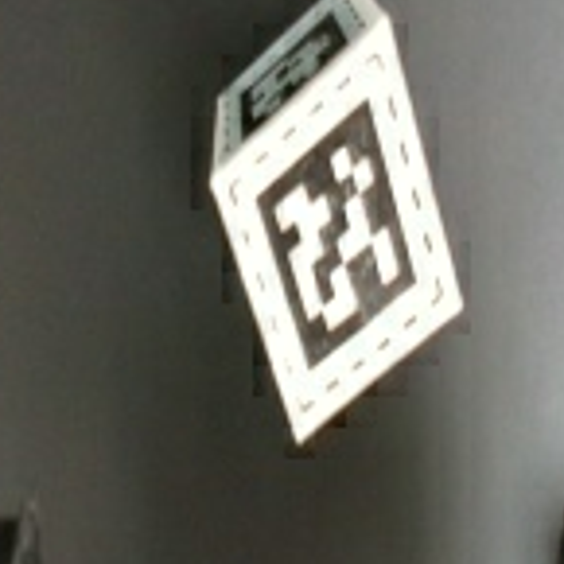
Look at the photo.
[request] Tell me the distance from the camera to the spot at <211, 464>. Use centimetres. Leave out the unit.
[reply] 13.9
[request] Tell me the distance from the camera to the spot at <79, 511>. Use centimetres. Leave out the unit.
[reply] 13.9
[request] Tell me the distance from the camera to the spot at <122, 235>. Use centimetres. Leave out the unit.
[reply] 12.6
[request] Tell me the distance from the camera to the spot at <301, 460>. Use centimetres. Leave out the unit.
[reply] 14.0
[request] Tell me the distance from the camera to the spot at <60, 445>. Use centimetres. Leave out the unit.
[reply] 13.5
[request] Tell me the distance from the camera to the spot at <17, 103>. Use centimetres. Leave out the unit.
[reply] 11.9
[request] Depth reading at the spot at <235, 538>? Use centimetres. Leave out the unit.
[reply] 14.4
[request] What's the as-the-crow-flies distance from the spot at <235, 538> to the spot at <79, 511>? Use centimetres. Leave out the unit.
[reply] 3.6
